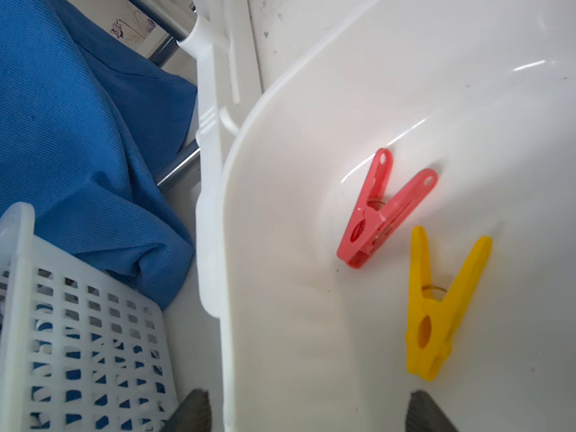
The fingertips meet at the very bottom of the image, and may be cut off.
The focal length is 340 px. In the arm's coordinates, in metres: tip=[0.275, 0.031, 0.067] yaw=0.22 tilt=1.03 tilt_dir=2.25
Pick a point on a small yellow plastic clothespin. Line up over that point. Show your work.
Small yellow plastic clothespin: at (435, 317)
Going straight down, the gripper lands at: (395, 399)
Gap right in the picture ≈ 0.024 m
Gap up in the picture ≈ 0.028 m
Picture right, in the arm's axes = (cos(yaw), sin(yaw)) = (cos(0.22), sin(0.22)) = (0.976, 0.218)
Picture up, in the arm's axes = (-sin(yaw), cos(yaw)) = (-0.218, 0.976)
Move = gap right · picture right + gap up · picture up = 0.024 · (0.976, 0.218) + 0.028 · (-0.218, 0.976) = (0.017, 0.033) m
Goal = tip + move = (0.275, 0.031) + (0.017, 0.033) = (0.292, 0.064) m
Distance to move = √(0.017² + 0.033²) = 0.037 m
Lined up to begin with (within 0.02 m)? 0.037 ≥ 0.02, so no
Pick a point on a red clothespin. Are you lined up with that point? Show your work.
Red clothespin: at (377, 218)
Going straight down, the gripper lands at: (395, 399)
Gap right in the picture ≈ 0.004 m
Gap up in the picture ≈ 0.071 m
Picture right, in the arm's axes = (cos(yaw), sin(yaw)) = (cos(0.22), sin(0.22)) = (0.976, 0.218)
Picture up, in the arm's axes = (-sin(yaw), cos(yaw)) = (-0.218, 0.976)
Move = gap right · picture right + gap up · picture up = 0.004 · (0.976, 0.218) + 0.071 · (-0.218, 0.976) = (-0.012, 0.070) m
Goal = tip + move = (0.275, 0.031) + (-0.012, 0.070) = (0.263, 0.101) m
Distance to move = √((-0.012)² + 0.070²) = 0.071 m
Lined up (within 0.02 m)? 0.071 ≥ 0.02, so no
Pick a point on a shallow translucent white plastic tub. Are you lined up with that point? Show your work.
Shallow translucent white plastic tub: at (567, 65)
Going straight down, the gripper lands at: (395, 399)
Gap right in the picture ≈ 0.086 m
Gap up in the picture ≈ 0.114 m
Picture right, in the arm's axes = (cos(yaw), sin(yaw)) = (cos(0.22), sin(0.22)) = (0.976, 0.218)
Picture up, in the arm's axes = (-sin(yaw), cos(yaw)) = (-0.218, 0.976)
Move = gap right · picture right + gap up · picture up = 0.086 · (0.976, 0.218) + 0.114 · (-0.218, 0.976) = (0.059, 0.130) m
Goal = tip + move = (0.275, 0.031) + (0.059, 0.130) = (0.334, 0.161) m
Distance to move = √(0.059² + 0.130²) = 0.143 m
Lined up (within 0.02 m)? 0.143 ≥ 0.02, so no
